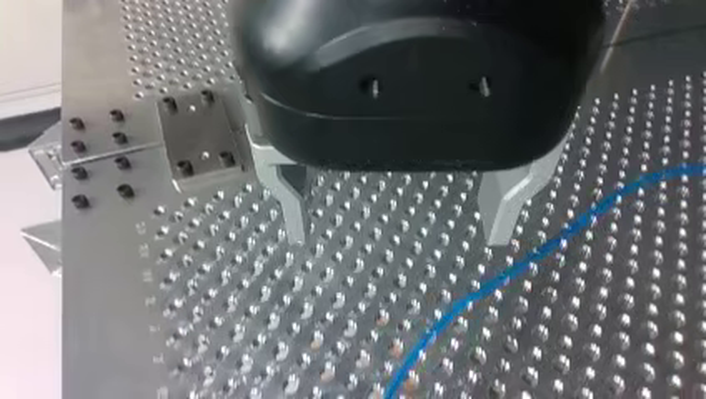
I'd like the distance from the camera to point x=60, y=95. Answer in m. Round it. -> Point x=60, y=95 sits about 0.47 m away.
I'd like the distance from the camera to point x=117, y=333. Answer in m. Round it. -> Point x=117, y=333 sits about 0.28 m away.
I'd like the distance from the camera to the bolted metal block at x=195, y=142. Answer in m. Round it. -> The bolted metal block at x=195, y=142 sits about 0.38 m away.
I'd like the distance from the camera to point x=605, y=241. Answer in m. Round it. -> Point x=605, y=241 sits about 0.33 m away.
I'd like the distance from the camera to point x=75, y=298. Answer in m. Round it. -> Point x=75, y=298 sits about 0.30 m away.
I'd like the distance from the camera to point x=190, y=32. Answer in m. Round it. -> Point x=190, y=32 sits about 0.50 m away.
